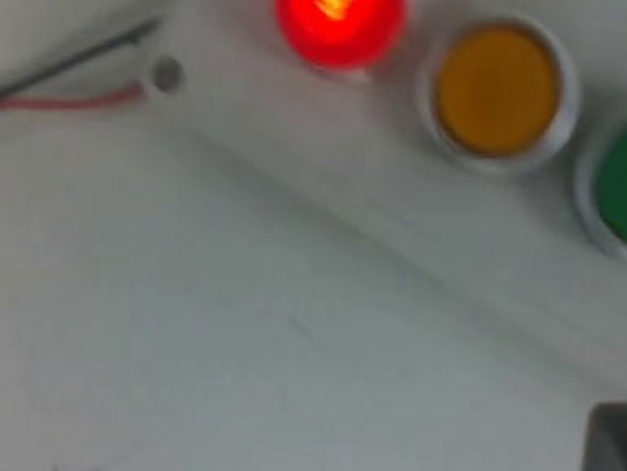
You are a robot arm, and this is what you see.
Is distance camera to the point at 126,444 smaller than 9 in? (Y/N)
N
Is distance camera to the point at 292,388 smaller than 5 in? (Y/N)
N
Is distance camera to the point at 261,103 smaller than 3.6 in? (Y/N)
N
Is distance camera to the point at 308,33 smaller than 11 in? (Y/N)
Y
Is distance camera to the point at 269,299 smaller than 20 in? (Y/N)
Y
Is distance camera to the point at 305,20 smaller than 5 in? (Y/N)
N
